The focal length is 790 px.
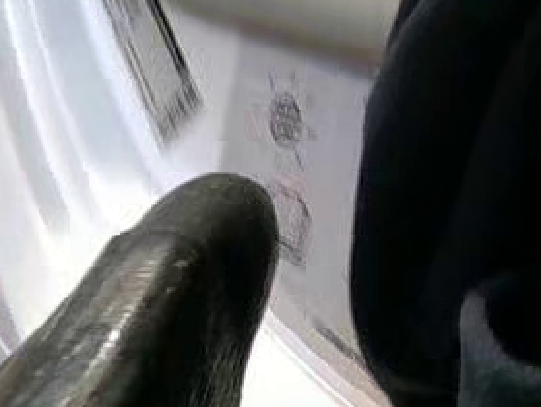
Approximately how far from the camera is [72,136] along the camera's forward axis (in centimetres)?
24.4

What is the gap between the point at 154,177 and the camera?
0.221 meters

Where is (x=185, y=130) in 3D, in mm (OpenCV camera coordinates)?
(-21, -19, 206)

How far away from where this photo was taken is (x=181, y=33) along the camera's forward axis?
0.648ft

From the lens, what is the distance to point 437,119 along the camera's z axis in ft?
0.313

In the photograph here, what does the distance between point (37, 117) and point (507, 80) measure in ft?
0.630

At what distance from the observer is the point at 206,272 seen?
8.1cm

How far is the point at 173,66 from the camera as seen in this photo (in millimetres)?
205

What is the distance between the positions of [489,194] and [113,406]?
5.1 centimetres

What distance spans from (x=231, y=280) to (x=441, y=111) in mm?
33

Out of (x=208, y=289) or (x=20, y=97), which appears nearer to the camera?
(x=208, y=289)

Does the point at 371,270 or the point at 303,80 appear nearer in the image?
the point at 371,270

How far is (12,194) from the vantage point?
0.264 metres

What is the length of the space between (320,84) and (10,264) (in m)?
0.141

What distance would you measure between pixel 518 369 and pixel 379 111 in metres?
0.042

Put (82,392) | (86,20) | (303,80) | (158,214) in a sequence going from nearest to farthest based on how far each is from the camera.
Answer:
(82,392) → (158,214) → (303,80) → (86,20)

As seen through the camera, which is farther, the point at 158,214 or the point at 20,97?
the point at 20,97

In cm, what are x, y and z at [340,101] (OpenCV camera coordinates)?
(1.5, -2.1, 16.0)

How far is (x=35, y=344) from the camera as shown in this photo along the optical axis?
6.7 cm

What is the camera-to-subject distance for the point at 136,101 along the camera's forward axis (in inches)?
8.67

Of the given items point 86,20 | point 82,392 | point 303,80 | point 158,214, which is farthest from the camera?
point 86,20

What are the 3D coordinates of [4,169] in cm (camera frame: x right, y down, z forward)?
(-8.3, -1.1, 26.5)

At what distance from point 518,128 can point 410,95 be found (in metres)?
0.015
